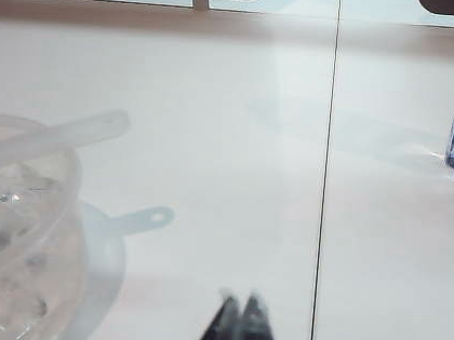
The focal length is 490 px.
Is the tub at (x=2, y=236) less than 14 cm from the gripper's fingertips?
Nope

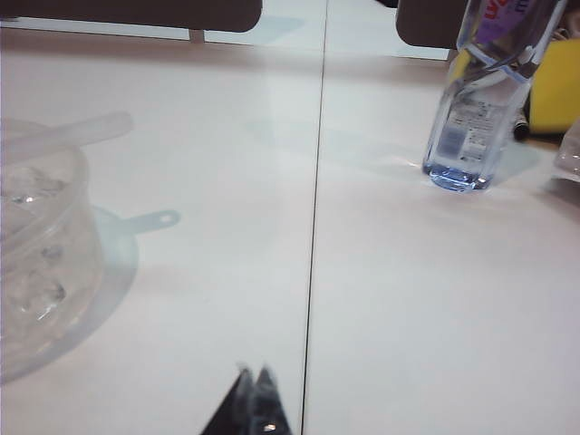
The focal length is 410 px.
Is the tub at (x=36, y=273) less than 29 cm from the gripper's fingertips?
Yep

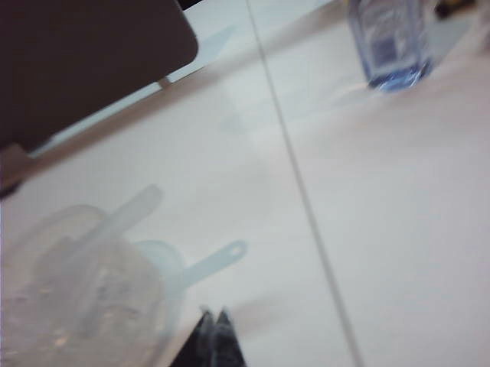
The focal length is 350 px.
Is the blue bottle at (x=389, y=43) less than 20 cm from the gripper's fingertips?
Nope

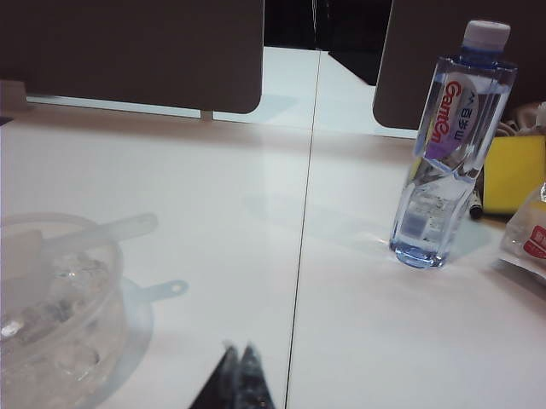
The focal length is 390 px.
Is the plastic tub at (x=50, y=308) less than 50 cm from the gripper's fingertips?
Yep

